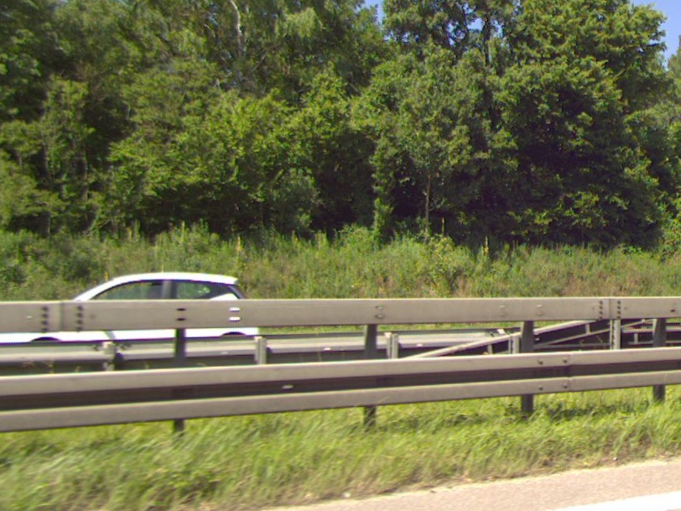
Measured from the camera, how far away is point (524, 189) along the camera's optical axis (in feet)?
120

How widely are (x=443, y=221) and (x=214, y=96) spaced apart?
10.4 metres

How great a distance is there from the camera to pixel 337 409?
21.8ft

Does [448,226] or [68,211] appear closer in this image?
[68,211]

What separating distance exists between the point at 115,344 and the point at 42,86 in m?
28.6

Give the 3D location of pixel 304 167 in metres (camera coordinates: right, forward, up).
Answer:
(-1.26, 33.58, 3.32)

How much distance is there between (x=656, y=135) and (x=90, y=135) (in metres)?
24.9

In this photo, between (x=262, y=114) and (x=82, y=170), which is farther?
(x=262, y=114)

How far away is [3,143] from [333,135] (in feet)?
38.0

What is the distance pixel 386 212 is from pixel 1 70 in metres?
13.9

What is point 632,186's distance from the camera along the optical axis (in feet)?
119

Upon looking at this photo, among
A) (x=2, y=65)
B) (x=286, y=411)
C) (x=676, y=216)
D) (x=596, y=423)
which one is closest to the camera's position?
(x=596, y=423)

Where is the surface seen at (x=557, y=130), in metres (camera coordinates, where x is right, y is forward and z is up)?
(9.11, 34.05, 5.14)

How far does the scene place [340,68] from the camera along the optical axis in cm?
3750

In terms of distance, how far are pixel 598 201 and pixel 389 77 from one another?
35.4 feet

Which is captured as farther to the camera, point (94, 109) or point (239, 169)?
point (94, 109)

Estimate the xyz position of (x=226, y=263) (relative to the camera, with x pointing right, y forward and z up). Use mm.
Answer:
(-3710, 29674, -287)

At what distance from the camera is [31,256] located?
2850cm

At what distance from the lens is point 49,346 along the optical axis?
8091 mm

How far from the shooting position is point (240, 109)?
31.8 metres

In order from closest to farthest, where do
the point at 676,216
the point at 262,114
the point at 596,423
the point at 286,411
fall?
the point at 596,423
the point at 286,411
the point at 262,114
the point at 676,216

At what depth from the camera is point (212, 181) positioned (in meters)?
31.3

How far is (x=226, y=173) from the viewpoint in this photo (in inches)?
1234
